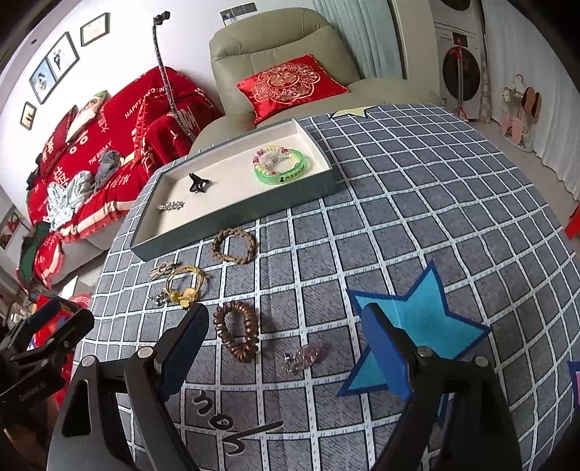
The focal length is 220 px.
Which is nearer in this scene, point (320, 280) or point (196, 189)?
point (320, 280)

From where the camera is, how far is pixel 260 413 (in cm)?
13.6

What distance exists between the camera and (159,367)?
0.210ft

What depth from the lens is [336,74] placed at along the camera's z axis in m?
0.896

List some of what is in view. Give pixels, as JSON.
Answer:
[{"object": "copper coil hair tie", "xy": [237, 332]}]

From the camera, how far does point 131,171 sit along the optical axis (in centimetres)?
92.1

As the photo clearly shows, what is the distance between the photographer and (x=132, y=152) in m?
1.211

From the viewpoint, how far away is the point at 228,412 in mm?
141

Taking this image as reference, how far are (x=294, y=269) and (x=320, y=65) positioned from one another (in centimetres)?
118.8

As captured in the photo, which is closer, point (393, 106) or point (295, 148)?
point (295, 148)

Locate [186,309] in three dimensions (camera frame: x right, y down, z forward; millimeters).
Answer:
(-104, 66, 216)

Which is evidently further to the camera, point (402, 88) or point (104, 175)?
point (104, 175)

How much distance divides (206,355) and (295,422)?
100mm

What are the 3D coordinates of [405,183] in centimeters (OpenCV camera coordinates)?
(14.7, -7.7, 23.5)

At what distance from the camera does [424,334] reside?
138mm

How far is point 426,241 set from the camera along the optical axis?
182 millimetres

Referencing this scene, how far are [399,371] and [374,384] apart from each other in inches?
3.41

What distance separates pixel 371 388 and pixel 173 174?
47.0cm
